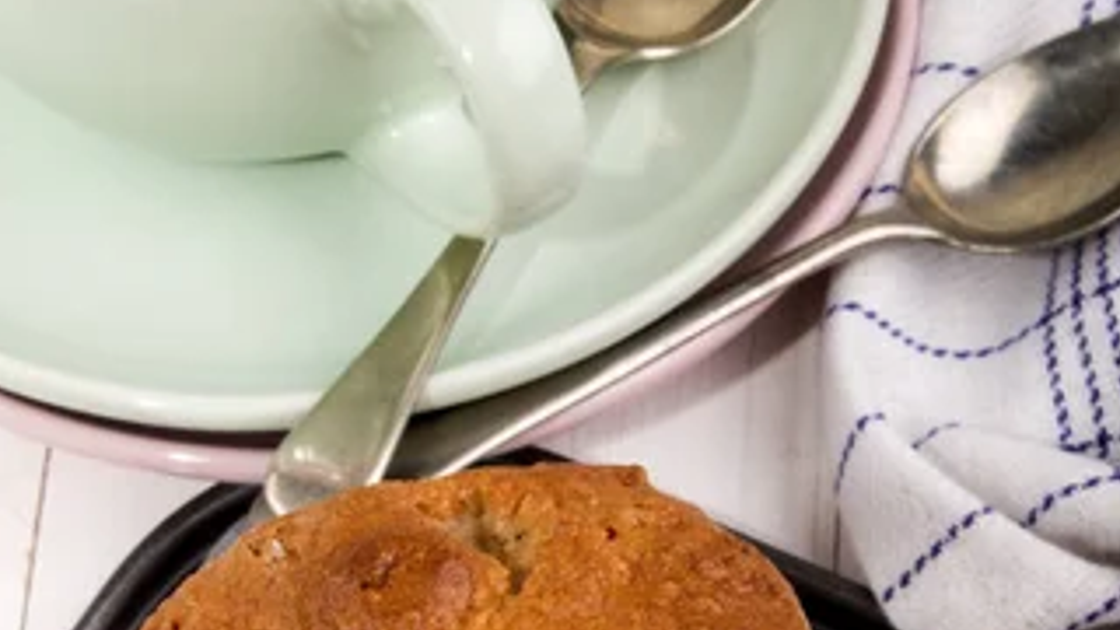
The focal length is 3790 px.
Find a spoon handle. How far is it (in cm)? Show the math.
Pixel: (635, 355)
Opposite edges: (397, 474), (908, 215)
Span in pixels = √((908 − 397)² + (474 − 215)²) = 573 px
Real span ≈ 6.8 cm
Distance = focal length × real span ÷ span in pixels = 3790 × 6.8 ÷ 573 = 45.0 cm
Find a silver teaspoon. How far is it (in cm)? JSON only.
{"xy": [614, 15], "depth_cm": 47.5}
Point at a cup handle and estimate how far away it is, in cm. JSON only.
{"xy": [498, 89], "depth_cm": 41.4}
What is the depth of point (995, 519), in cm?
44.3
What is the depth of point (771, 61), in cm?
47.2
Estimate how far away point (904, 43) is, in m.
0.48
